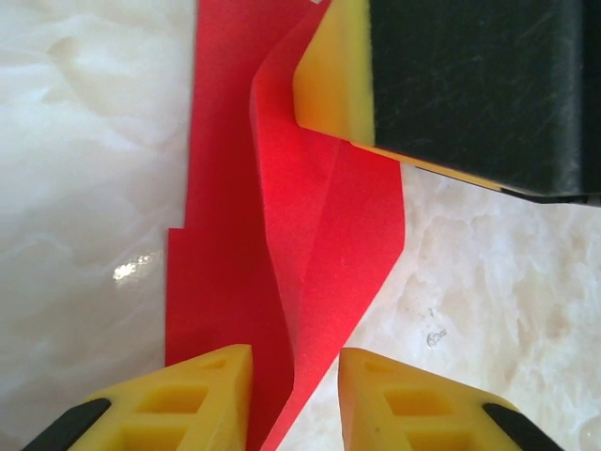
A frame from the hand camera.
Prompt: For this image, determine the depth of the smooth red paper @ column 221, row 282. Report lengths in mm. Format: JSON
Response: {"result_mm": 113}

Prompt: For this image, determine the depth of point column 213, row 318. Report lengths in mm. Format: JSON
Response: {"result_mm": 111}

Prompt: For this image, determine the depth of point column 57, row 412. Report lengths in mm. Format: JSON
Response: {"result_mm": 88}

